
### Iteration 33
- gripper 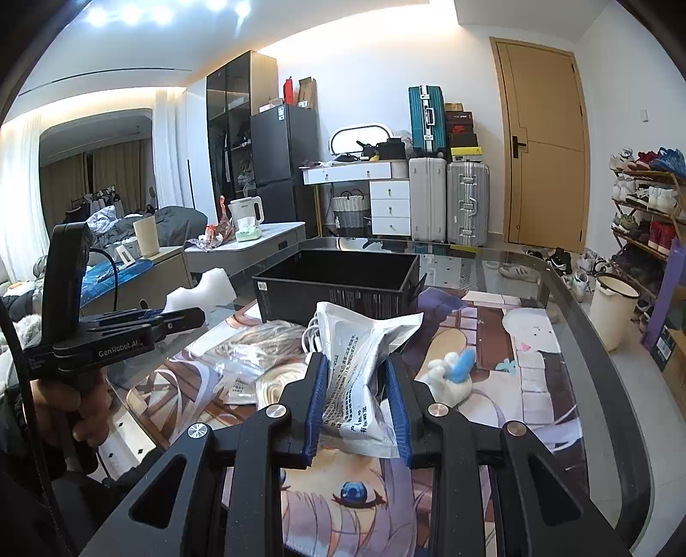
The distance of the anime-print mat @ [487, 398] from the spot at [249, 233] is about 52 inches.
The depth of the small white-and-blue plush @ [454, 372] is 8 inches.

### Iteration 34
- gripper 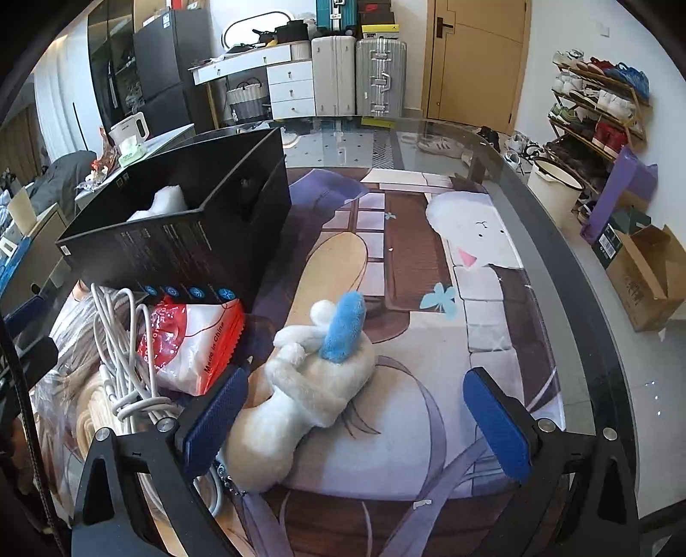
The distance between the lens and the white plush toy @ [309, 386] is 4 inches.
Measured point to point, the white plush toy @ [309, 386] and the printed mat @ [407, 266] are 4 inches apart.
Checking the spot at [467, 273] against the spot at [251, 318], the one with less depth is the spot at [251, 318].
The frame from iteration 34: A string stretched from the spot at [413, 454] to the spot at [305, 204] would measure 8 inches.
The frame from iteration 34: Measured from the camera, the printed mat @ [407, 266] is 7 inches away.
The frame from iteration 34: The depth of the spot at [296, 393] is 4 inches.
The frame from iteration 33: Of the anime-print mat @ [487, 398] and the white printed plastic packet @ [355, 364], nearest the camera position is the white printed plastic packet.
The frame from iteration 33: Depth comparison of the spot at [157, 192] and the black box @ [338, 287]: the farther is the spot at [157, 192].
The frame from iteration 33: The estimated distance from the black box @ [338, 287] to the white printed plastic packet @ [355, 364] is 5 inches.
